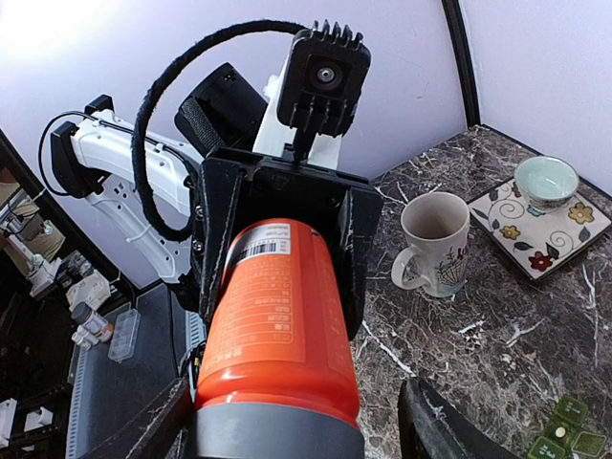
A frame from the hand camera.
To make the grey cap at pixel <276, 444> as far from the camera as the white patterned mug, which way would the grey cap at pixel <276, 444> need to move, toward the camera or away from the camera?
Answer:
Away from the camera.
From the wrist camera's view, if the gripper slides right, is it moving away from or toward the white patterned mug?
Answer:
Toward.
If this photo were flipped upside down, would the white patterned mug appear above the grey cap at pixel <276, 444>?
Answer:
No.
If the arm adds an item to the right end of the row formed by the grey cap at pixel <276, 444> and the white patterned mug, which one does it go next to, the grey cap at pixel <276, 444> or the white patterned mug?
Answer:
The white patterned mug.
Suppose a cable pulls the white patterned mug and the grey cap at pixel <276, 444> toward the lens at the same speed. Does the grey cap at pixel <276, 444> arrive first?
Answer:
Yes.
